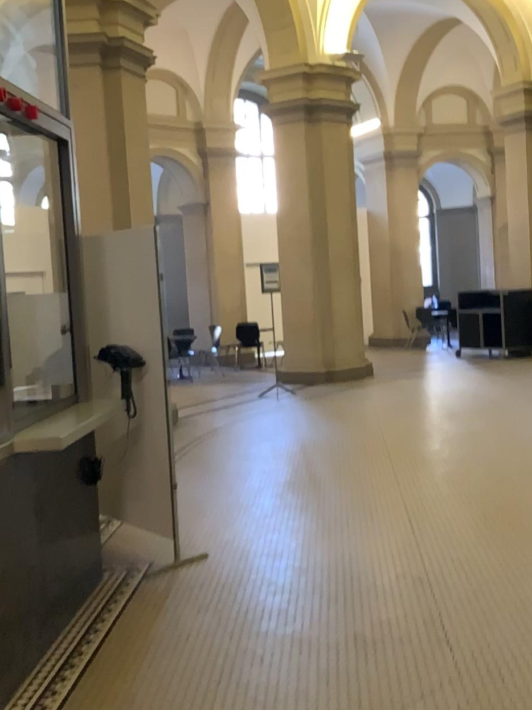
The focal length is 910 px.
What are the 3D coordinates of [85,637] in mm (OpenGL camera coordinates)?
(-816, -1280, -4245)

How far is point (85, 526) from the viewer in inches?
191

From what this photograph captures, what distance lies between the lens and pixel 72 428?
428cm

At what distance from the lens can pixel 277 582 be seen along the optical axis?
4820mm

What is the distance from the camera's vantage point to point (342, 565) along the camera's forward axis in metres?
5.00

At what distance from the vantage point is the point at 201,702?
3.55 metres

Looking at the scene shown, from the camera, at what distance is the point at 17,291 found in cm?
418

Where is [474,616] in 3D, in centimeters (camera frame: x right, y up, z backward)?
(95, -118, -418)

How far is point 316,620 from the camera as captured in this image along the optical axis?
4.28 meters

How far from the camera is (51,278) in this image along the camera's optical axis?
4.88 meters

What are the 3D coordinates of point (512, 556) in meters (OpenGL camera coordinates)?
(1.33, -1.08, -4.93)

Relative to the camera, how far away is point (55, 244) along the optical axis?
4944mm
